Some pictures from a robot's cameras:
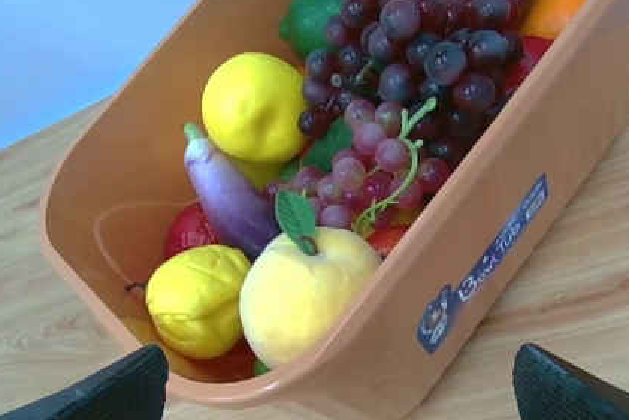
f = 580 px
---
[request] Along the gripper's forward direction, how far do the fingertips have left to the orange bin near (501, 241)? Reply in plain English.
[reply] I'd say 147mm.
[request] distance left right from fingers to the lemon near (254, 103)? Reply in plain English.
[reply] Close to 56mm left.
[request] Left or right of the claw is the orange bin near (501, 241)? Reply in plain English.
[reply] It's right for the orange bin near (501, 241).
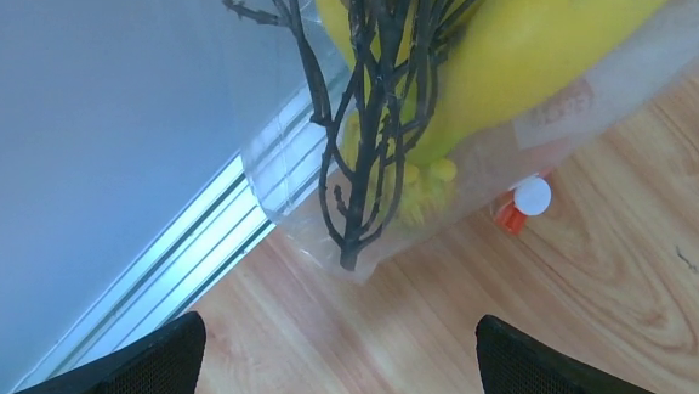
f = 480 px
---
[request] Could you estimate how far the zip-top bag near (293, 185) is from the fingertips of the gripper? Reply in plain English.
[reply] 101mm from the fingertips.
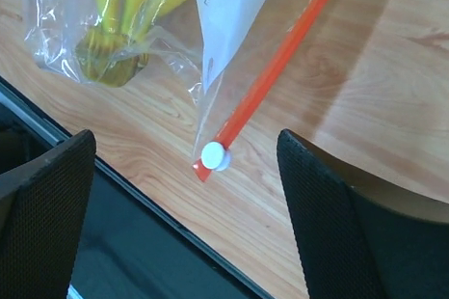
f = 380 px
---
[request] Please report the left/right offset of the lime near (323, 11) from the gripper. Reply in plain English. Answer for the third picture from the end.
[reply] Something like 14mm left.
